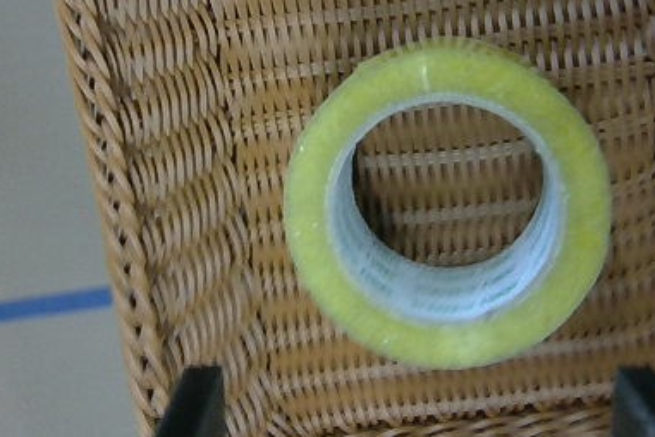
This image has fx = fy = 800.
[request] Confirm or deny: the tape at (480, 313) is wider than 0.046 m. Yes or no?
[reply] yes
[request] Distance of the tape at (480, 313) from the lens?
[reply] 287 mm
